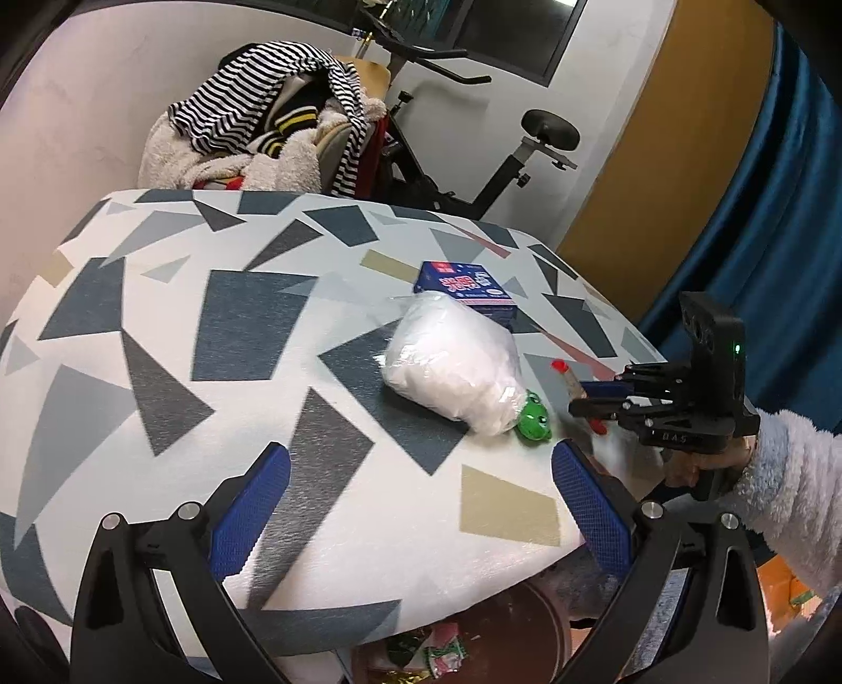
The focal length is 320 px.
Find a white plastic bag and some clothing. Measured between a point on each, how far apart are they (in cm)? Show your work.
White plastic bag: at (451, 359), depth ≈ 20.8 cm
Clothing: at (220, 114), depth ≈ 52.8 cm
Gap in the image plane ≈ 78.3 cm
Depth gap = 52.8 - 20.8 = 32.0 cm
Total distance = sqrt(gap in the image plane^2 + depth gap^2) = sqrt(78.3^2 + 32.0^2) = 84.6 cm
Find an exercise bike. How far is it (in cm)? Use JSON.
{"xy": [551, 134], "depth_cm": 76.5}
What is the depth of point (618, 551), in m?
0.060
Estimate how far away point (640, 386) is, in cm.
24.7
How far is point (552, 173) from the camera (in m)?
1.093
